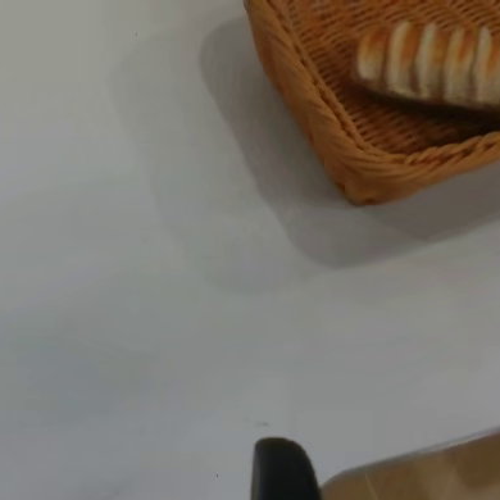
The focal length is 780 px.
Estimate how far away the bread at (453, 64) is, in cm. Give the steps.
True span ≈ 4.5 cm
Edges: (450, 105), (456, 27)
Apparent span = √((456 - 450)² + (105 - 27)²) = 78 px
Distance from the camera = focal length · true span / apparent span = 780 · 4.5 / 78 = 45.0 cm
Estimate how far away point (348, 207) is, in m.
0.490
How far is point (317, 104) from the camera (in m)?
0.396
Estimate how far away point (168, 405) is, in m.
0.437
